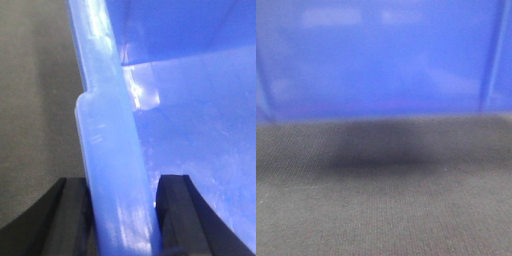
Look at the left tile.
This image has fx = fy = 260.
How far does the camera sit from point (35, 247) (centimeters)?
7 cm
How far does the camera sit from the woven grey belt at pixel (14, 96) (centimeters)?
41 cm
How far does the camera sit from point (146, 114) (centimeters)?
29 cm
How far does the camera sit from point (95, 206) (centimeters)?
9 cm
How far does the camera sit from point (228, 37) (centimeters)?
30 cm
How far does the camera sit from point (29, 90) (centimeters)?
42 cm
